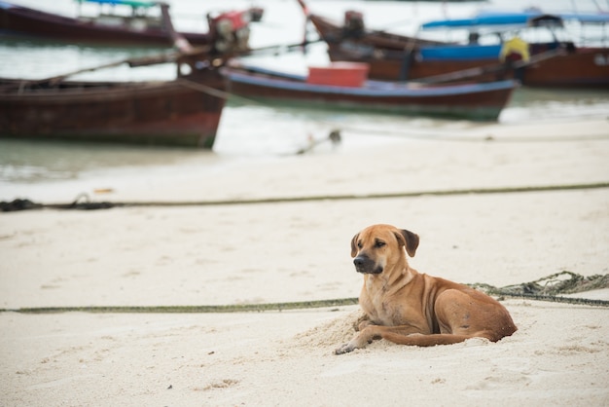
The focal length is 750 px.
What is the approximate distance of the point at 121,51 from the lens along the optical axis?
113 feet

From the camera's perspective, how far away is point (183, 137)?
1496cm

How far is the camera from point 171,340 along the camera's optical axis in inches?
187

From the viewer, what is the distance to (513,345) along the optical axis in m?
3.76

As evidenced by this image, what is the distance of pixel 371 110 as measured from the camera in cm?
1880

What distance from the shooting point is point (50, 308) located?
5574 mm

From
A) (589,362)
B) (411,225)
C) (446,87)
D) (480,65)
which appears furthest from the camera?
(480,65)

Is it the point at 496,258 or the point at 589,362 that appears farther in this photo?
the point at 496,258

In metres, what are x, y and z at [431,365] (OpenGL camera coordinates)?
(0.61, -0.77, -3.58)

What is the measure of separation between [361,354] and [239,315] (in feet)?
4.89

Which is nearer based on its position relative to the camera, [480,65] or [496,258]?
[496,258]

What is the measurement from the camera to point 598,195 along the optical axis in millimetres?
7750

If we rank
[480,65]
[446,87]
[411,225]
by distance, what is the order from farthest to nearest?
[480,65] → [446,87] → [411,225]

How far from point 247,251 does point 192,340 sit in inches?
91.2

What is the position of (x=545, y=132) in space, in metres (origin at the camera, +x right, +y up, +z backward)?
(4.57, 1.34, -14.24)

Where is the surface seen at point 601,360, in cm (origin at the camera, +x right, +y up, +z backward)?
(137, -72, -346)

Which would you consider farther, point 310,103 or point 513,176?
point 310,103

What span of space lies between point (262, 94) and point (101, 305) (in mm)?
14879

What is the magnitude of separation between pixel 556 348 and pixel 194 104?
1193cm

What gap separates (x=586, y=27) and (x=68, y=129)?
37547 millimetres

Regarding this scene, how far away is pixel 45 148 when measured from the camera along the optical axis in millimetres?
14836

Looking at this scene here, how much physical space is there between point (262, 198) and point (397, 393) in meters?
6.34

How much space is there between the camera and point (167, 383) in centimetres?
391
